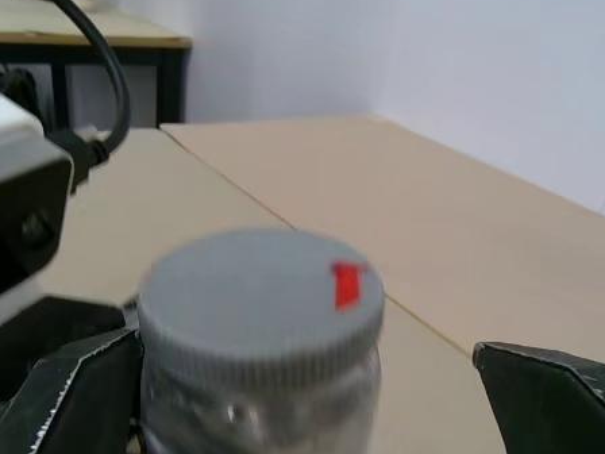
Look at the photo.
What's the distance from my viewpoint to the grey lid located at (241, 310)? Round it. 9 cm
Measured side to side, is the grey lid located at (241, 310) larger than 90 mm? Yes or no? no
